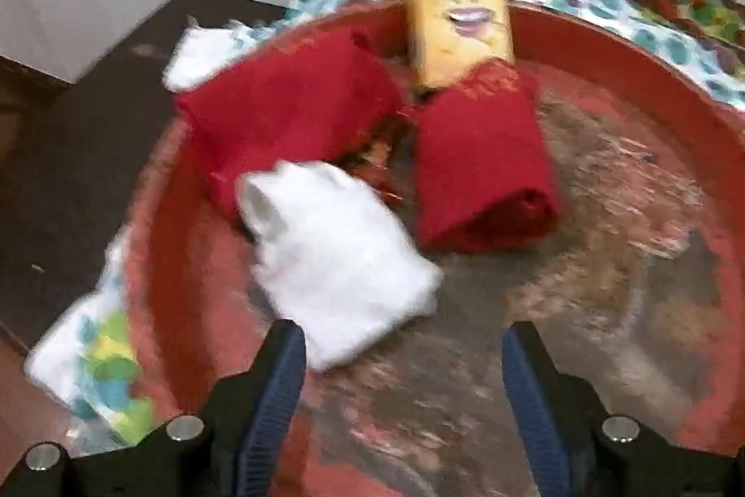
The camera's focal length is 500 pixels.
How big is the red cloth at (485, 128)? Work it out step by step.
Actual span ≈ 9.1 cm
Edge pixels: (485, 61), (487, 250)
Span in pixels = sqrt((487 - 485)^2 + (250 - 61)^2) = 189 px
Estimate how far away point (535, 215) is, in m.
0.201
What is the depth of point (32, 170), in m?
0.411
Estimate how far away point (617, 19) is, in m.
0.332
